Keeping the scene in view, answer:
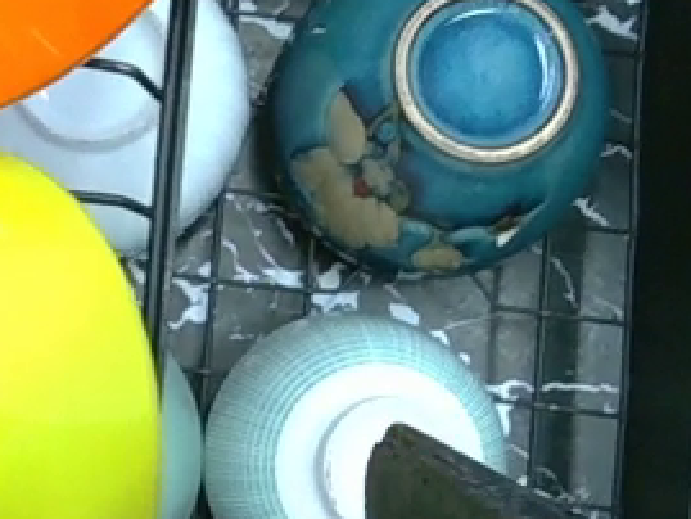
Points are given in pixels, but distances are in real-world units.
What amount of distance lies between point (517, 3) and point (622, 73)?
12.2 centimetres

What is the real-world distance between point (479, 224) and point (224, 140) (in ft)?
0.299

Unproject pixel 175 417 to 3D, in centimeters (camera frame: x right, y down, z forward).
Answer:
(-6.1, 5.7, 39.5)

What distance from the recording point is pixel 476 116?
38.7 cm

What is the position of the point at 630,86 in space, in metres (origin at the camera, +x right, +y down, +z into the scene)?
(0.111, -0.070, 0.502)

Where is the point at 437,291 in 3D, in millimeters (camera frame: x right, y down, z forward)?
(34, 13, 475)

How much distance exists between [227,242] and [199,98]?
0.090 metres

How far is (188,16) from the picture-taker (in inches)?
8.24

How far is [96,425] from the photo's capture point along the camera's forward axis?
0.535 feet

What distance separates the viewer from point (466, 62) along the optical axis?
15.29 inches

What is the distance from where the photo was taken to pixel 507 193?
396mm

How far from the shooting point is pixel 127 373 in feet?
0.551

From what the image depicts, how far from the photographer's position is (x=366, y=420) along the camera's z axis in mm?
383

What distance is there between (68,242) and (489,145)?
0.764 feet

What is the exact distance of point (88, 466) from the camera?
162mm

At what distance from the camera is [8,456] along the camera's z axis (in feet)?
0.507
